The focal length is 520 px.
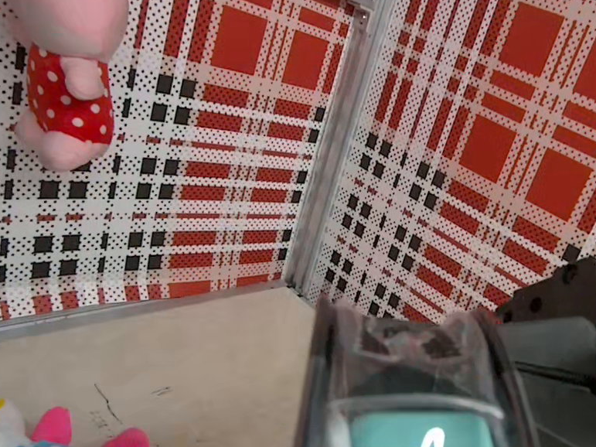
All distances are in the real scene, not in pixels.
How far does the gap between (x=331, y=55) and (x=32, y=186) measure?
0.437 meters

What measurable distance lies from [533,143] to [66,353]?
0.618 m

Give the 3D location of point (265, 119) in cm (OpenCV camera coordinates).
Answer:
(-3.8, -14.0, 81.9)

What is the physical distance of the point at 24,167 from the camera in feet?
2.129

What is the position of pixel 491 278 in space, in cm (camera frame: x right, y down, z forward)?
(28.2, 7.3, 71.6)

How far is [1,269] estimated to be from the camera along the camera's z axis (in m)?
0.687

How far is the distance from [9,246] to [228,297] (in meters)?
0.298

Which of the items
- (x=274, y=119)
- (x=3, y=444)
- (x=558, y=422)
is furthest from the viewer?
(x=274, y=119)

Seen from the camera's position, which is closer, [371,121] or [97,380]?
[97,380]

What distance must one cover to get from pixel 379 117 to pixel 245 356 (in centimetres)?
40.9

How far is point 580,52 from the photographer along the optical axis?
0.618 m

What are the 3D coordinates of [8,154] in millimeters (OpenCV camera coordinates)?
(-293, -62, 634)

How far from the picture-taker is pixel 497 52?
702 millimetres

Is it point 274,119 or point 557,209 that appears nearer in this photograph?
point 557,209

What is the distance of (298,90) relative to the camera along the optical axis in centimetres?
83.4

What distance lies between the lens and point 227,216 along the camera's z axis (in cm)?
85.6

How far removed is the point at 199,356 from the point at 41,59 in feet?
1.132

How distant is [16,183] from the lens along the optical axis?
65.1cm

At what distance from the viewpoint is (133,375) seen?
0.630 meters

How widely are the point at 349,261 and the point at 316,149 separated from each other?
184mm

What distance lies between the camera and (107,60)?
534mm

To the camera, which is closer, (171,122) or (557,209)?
(557,209)

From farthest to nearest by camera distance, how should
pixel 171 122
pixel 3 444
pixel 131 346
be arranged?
pixel 171 122
pixel 131 346
pixel 3 444
